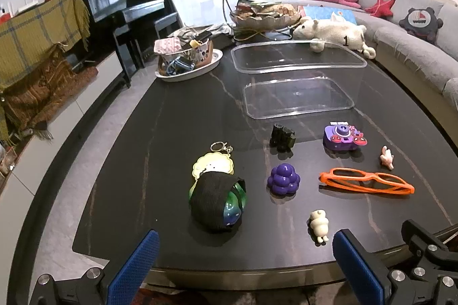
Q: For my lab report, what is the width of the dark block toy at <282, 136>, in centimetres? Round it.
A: 4 centimetres wide.
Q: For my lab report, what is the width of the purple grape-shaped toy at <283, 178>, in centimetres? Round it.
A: 4 centimetres wide.
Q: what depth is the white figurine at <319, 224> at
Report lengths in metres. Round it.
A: The white figurine at <319, 224> sits about 0.20 metres away.
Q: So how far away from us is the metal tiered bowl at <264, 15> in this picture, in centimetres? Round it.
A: Somewhere near 58 centimetres.
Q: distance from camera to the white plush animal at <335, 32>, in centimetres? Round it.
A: Somewhere near 54 centimetres.
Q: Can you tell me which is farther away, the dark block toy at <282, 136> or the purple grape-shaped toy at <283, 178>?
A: It would be the dark block toy.
